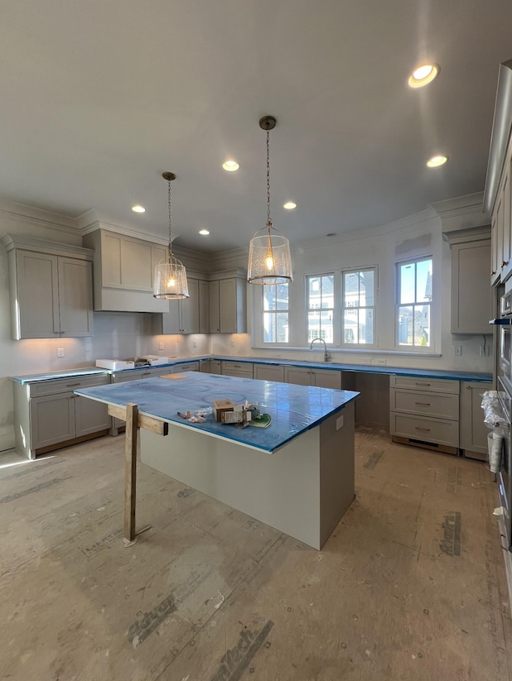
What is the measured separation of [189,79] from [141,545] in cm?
297

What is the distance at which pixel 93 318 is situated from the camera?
425cm

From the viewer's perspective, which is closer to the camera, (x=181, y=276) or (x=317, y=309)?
(x=181, y=276)

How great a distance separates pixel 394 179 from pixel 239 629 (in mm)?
3690

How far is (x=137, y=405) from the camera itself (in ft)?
7.19

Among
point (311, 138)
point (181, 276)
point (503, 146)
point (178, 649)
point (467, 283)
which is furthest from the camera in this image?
point (467, 283)

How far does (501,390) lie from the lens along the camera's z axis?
99.4 inches

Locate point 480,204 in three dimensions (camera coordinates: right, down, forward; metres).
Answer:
(2.46, -1.49, 3.21)

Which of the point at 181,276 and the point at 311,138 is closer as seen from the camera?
the point at 311,138

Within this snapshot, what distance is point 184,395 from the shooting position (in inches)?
99.5

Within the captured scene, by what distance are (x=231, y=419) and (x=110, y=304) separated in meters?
3.16

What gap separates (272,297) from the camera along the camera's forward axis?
551cm

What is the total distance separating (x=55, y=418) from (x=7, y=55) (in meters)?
3.28

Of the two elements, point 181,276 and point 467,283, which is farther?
point 467,283

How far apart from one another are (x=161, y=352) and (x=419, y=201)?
14.8 feet

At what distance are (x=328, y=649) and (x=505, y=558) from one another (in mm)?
1250

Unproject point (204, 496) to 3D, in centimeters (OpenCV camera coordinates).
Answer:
(-45, 136, 257)

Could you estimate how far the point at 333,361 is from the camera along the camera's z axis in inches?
187

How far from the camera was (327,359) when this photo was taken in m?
4.77

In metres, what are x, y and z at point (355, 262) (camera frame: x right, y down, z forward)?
(1.55, -1.22, 4.59)

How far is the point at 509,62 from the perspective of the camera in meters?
1.33

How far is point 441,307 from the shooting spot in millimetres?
3741

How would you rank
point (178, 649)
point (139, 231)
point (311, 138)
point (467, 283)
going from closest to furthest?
point (178, 649) → point (311, 138) → point (467, 283) → point (139, 231)
